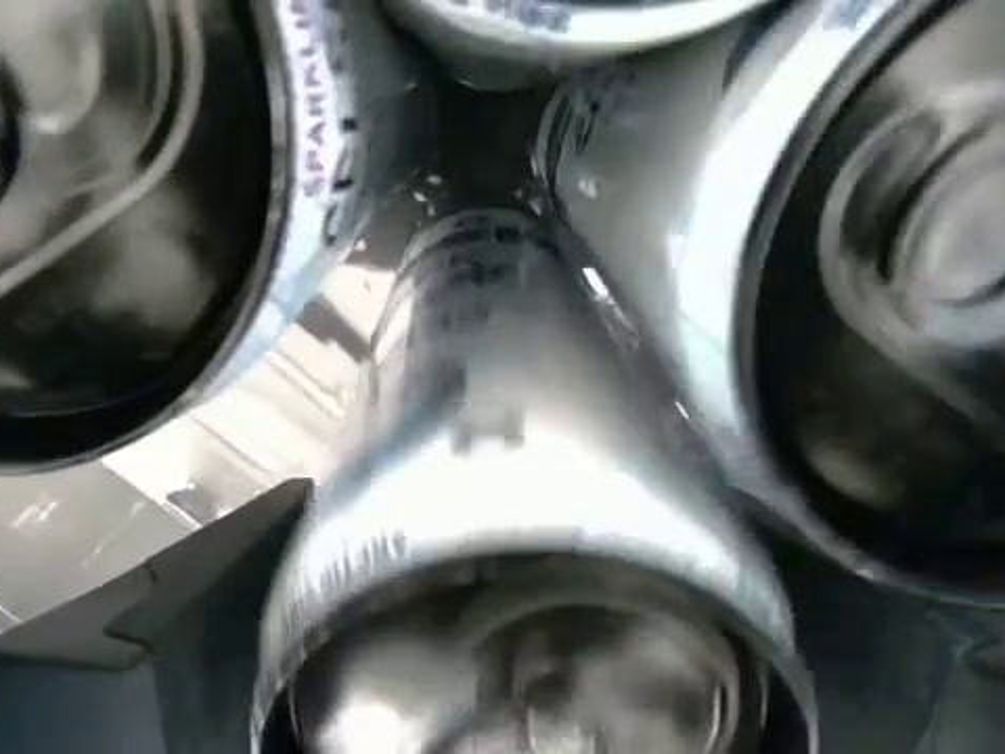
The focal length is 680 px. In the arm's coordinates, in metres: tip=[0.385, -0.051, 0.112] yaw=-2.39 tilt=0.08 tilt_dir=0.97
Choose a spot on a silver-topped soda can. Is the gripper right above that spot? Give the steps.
Silver-topped soda can: pixel (528, 604)
Where the gripper would land: (502, 496)
Offset right in the picture ≈ 0.001 m
Offset up in the picture ≈ 0.013 m (measured parallel to the ground, though from here the point appears below the landing spot)
Picture right, in the arm's axes = (cos(yaw), sin(yaw)) = (cos(-2.39), sin(-2.39)) = (-0.731, -0.683)
Picture up, in the arm's axes = (-sin(yaw), cos(yaw)) = (0.683, -0.731)
Move = offset right * picture right + offset up * picture up = 0.001 * (-0.731, -0.683) + 0.013 * (0.683, -0.731) = (0.008, -0.010) m
New position = tip + move = (0.385, -0.051) + (0.008, -0.010) = (0.393, -0.061) m
Distance to move = sqrt(0.008^2 + (-0.010)^2) = 0.013 m
Lined up (within 0.02 m)? 0.013 < 0.02, so yes
